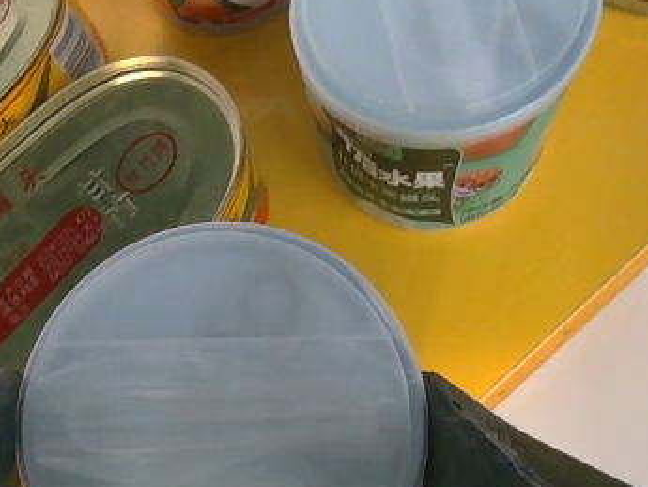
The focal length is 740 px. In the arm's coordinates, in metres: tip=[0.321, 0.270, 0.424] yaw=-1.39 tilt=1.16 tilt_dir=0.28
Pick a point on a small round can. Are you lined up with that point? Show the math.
Small round can: pixel (222, 455)
Where the gripper would land if it went straight down: (222, 387)
Offset right in the image ≈ 0.003 m
Offset up in the image ≈ -0.015 m
Image right, in the arm's axes = (cos(yaw), sin(yaw)) = (cos(-1.39), sin(-1.39)) = (0.180, -0.984)
Image up, in the arm's axes = (-sin(yaw), cos(yaw)) = (0.984, 0.180)
Move = offset right × image right + offset up × image up = 0.003 × (0.180, -0.984) + (-0.015) × (0.984, 0.180) = (-0.014, -0.006) m
New position = tip + move = (0.321, 0.270) + (-0.014, -0.006) = (0.307, 0.264) m
Distance to move = √((-0.014)² + (-0.006)²) = 0.015 m
Lined up (within 0.02 m)? 0.015 < 0.02, so yes
